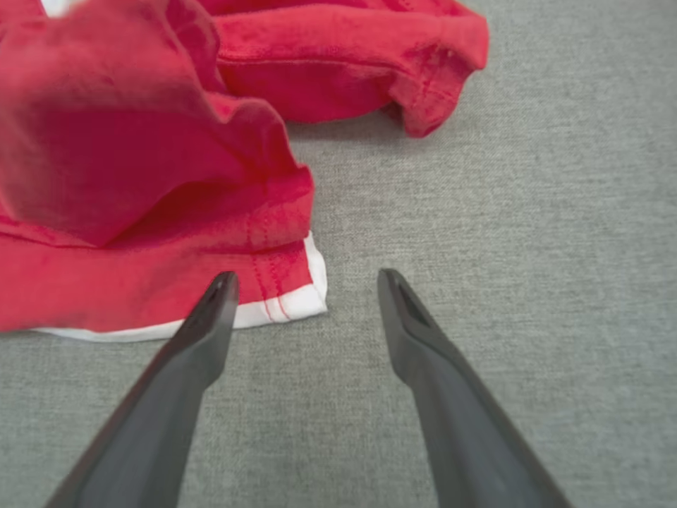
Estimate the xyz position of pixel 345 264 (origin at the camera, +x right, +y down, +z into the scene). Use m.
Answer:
(0.002, 0.004, 0.123)

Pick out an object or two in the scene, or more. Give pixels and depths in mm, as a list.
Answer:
- white hem [295,300]: 115 mm

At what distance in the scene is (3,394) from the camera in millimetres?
111

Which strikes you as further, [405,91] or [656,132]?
[656,132]

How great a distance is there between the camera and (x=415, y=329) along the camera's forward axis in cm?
8.5

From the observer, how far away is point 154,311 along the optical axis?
0.115 m

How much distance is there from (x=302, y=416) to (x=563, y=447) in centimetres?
7.3

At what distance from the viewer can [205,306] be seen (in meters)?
0.089

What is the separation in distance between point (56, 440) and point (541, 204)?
0.607 feet

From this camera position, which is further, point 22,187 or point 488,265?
point 488,265

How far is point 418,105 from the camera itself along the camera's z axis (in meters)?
0.118

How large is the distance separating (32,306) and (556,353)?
0.571 feet

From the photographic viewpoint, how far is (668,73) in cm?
15.2

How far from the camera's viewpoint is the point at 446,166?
0.136 meters

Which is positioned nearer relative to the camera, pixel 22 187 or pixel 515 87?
pixel 22 187

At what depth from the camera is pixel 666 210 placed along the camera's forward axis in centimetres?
12.7

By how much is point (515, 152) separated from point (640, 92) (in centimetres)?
6.1

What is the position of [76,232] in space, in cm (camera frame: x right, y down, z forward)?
(-8.6, -0.7, 10.5)
